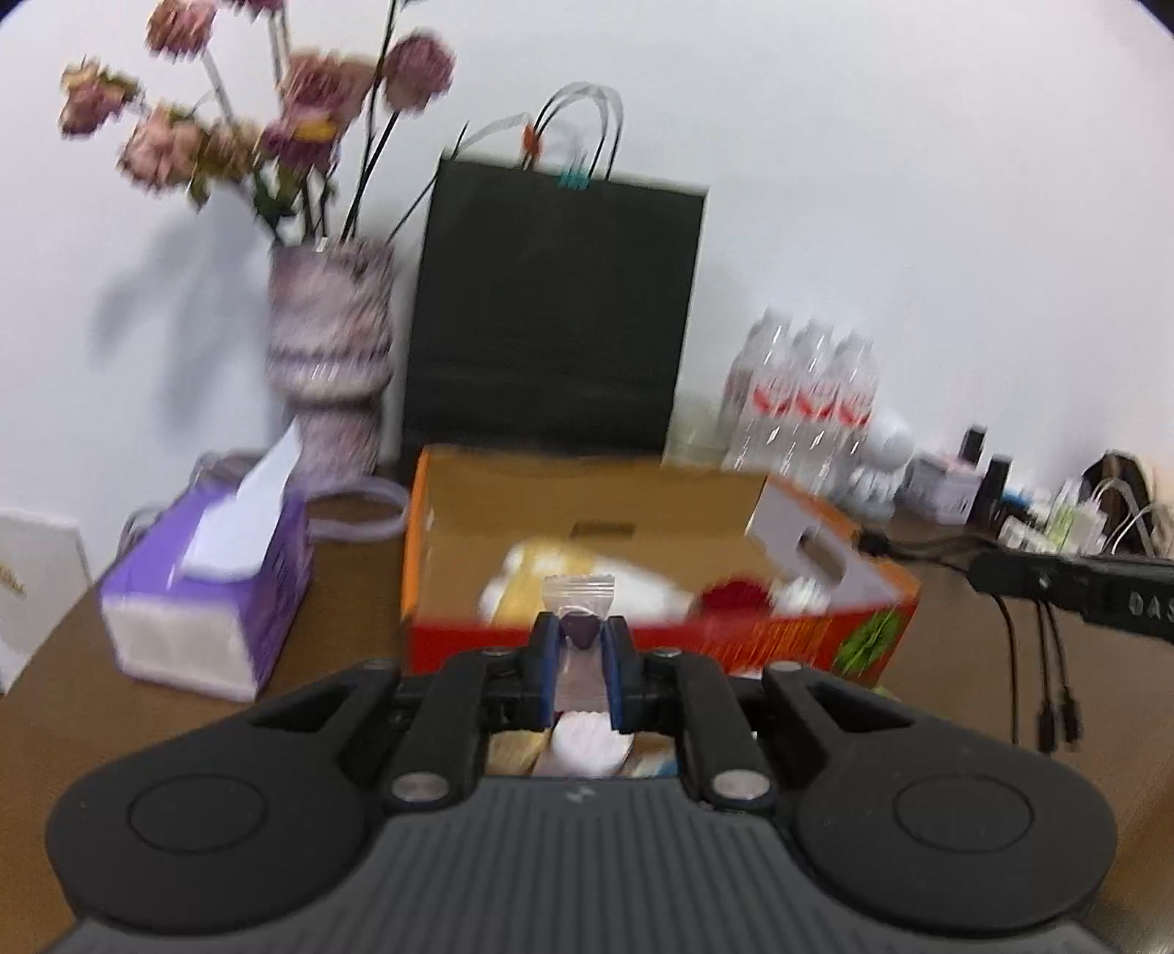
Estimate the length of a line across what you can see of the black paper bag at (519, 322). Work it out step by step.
Actual span ≈ 25.5 cm
Edges: (412, 307), (683, 345)
Span in pixels = √((683 - 412)² + (345 - 307)²) = 274 px
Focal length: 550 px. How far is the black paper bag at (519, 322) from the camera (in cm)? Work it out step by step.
Depth = focal length × actual span / span in pixels = 550 × 25.5 / 274 = 51.2 cm
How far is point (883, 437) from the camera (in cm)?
64.4
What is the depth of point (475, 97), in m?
0.481
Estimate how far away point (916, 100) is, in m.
0.521
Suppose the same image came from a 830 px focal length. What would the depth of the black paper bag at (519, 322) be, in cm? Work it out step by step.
Depth = focal length × actual span / span in pixels = 830 × 25.5 / 274 = 77.2 cm
